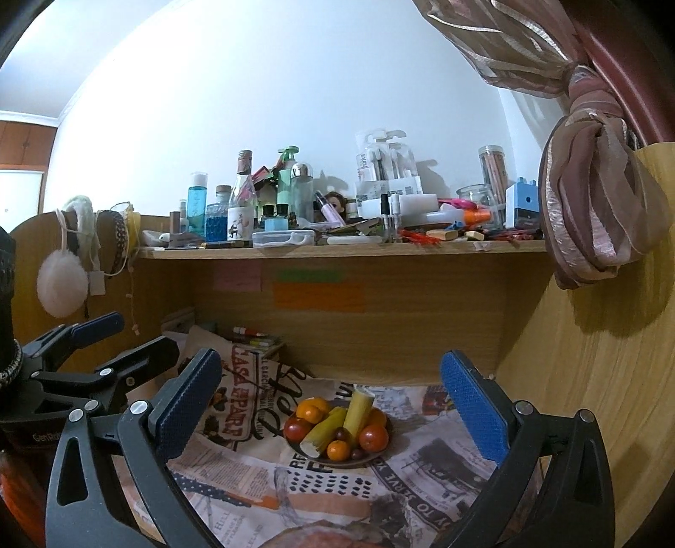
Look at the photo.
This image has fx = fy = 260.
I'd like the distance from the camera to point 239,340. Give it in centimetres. roughly 56.8 cm
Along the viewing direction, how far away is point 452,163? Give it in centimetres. roughly 48.9 cm
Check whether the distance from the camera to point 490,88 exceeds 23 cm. yes
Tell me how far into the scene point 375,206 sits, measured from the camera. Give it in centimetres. roughly 36.1 cm
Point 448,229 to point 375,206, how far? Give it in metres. roughly 0.107 m
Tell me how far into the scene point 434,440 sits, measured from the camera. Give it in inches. roughly 14.7 in
